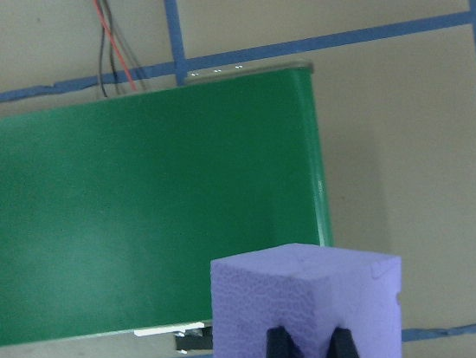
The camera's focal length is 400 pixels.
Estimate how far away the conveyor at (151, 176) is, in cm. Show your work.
Physical span ≈ 15.4 cm
Opposite edges: (142, 95), (170, 325)
Span in pixels = √((170 - 142)² + (325 - 95)²) = 232 px
Depth = focal length · physical span / span in pixels = 400 · 15.4 / 232 = 26.6 cm
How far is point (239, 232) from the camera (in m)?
0.265
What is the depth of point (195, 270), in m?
0.267
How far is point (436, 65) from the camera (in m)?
0.319
